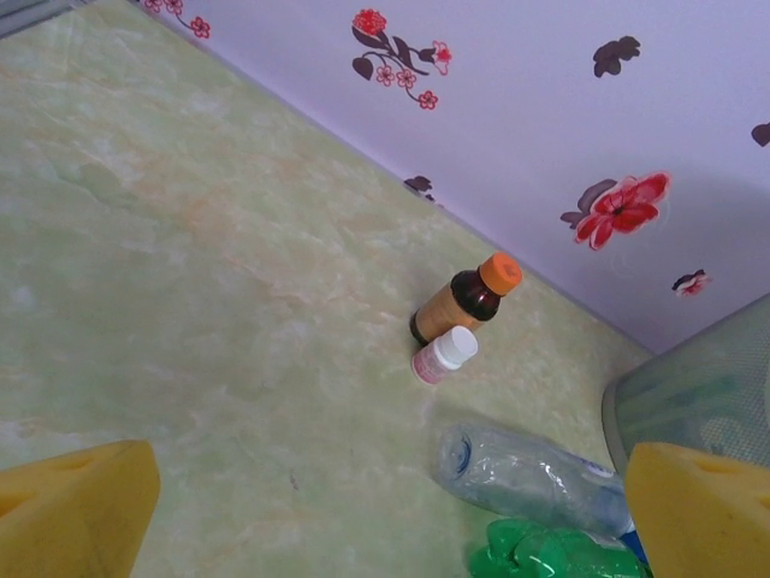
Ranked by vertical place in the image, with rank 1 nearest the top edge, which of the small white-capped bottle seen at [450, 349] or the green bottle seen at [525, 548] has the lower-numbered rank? The small white-capped bottle.
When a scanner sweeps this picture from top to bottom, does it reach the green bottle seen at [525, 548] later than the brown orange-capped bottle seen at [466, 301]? Yes.
